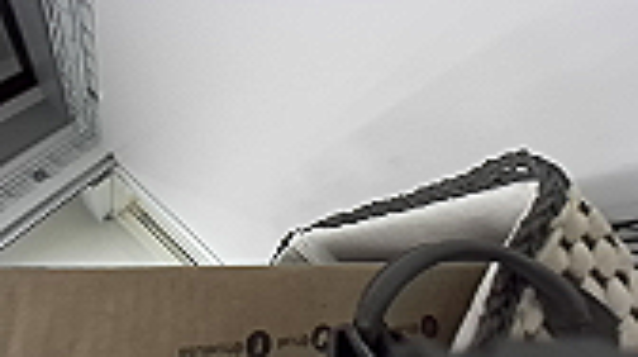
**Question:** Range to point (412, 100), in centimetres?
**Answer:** About 37.9 cm.

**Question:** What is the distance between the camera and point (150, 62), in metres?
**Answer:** About 0.685 m.

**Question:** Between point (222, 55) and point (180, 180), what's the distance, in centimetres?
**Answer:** About 64.0 cm.

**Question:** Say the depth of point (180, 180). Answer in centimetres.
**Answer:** About 107.0 cm.

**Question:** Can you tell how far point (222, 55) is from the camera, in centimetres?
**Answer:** About 52.8 cm.

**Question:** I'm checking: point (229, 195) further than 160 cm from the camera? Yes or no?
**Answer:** No.

